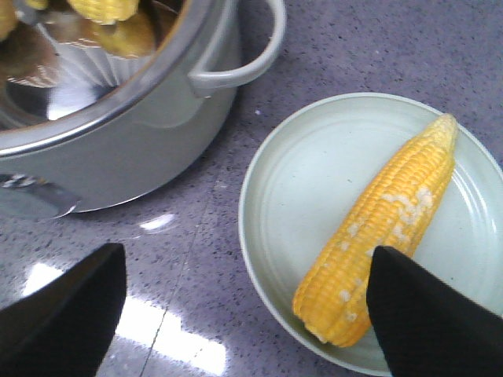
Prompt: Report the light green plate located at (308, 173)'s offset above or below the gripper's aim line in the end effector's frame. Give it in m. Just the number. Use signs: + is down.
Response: 0.036

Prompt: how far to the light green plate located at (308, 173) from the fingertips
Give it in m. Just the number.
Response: 0.190

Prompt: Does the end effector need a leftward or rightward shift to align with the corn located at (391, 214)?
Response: right

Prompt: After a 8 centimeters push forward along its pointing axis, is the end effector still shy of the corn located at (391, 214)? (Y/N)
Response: Y

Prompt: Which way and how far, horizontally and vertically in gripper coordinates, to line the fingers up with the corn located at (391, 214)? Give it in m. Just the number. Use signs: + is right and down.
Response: 0.090, 0.042

